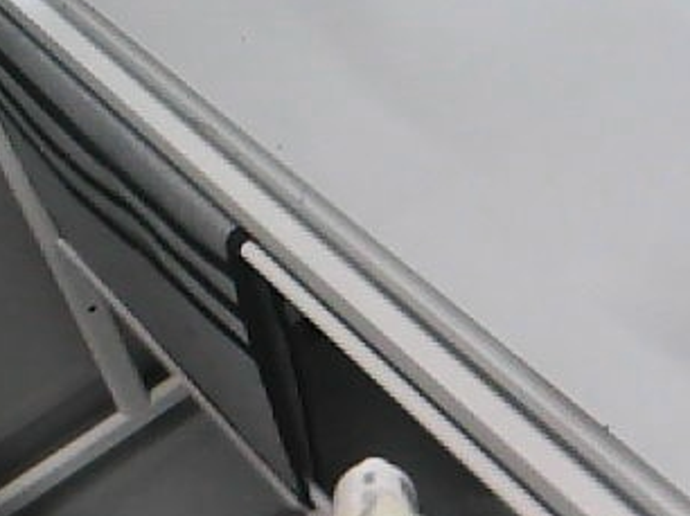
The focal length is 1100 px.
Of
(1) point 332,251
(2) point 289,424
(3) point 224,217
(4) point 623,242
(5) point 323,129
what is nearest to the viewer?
(4) point 623,242

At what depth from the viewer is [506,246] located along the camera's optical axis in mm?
352

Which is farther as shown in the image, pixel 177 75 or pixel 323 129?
pixel 177 75

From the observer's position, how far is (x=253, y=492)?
1.340 meters

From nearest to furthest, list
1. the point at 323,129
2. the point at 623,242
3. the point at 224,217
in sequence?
the point at 623,242 → the point at 323,129 → the point at 224,217

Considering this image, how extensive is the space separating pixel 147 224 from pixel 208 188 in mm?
152

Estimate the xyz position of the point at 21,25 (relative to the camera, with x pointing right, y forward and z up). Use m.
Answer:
(-0.214, 0.752, 0.154)

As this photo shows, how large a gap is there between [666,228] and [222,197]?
1.046ft

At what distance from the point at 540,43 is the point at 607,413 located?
0.442 ft

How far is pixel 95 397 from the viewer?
4.350 ft

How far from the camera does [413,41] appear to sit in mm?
332

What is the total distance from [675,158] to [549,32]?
45 mm

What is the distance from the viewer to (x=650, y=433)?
342mm

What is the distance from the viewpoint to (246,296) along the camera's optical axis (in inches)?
25.07

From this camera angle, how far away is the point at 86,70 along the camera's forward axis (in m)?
0.641

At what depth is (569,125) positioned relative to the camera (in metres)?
0.290

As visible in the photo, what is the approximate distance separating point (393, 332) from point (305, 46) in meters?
0.138

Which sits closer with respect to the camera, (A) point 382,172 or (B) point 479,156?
(B) point 479,156

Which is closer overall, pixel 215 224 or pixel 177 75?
pixel 177 75

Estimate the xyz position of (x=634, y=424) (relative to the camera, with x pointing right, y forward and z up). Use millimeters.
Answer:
(92, 347, -53)

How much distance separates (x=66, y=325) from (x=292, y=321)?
0.634 m

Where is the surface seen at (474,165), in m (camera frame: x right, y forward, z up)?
(0.040, 0.342, 0.029)

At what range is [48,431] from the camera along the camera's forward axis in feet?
4.311
